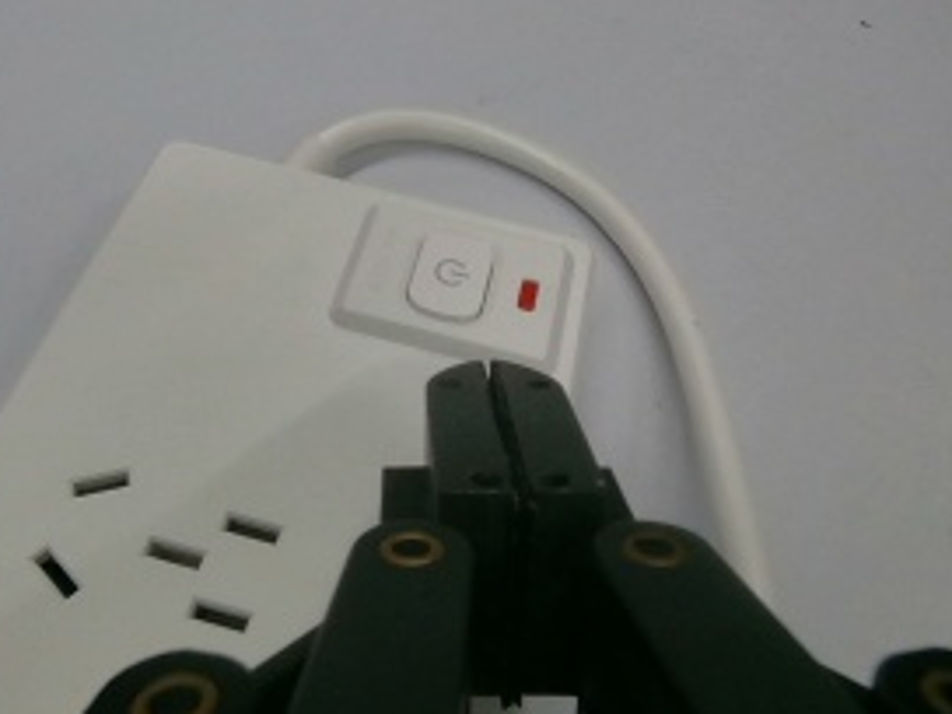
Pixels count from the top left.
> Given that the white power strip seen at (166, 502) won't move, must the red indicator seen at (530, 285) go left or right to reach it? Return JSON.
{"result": "left"}
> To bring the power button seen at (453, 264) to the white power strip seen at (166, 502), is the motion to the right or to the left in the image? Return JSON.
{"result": "left"}
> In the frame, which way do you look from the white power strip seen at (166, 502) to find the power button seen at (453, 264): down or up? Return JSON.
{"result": "up"}
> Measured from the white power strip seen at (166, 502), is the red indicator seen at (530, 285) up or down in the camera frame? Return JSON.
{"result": "up"}
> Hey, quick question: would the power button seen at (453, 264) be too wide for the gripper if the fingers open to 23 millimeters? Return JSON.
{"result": false}
